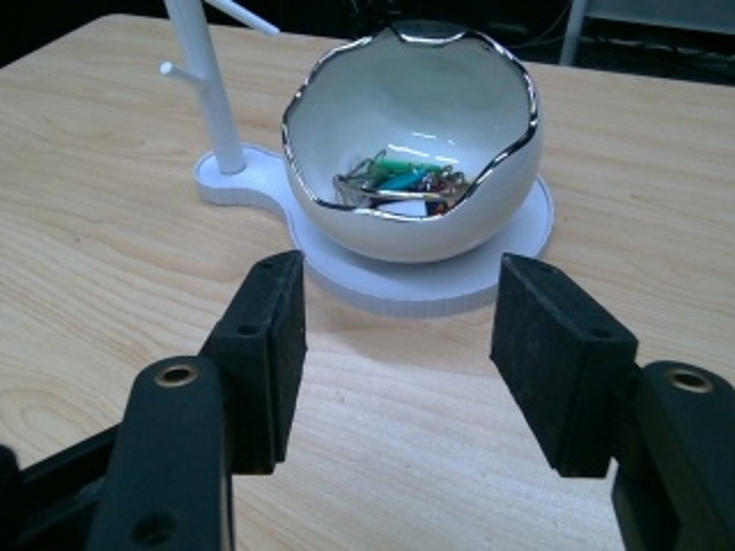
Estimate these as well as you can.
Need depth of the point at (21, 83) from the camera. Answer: Looks like 538 mm.
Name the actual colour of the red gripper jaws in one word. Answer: Black
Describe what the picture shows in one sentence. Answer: A white bowl with a wavy silver rim holds small colourful items on a pale base with a branched post, on a light wood table in front of a black gripper's two jaws.
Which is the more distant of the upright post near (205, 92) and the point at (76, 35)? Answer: The point at (76, 35).
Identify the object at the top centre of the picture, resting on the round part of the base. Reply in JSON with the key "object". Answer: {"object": "bowl"}
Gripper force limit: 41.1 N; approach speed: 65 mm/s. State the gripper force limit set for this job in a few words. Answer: 41.1 N
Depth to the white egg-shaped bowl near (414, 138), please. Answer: Maybe 313 mm.
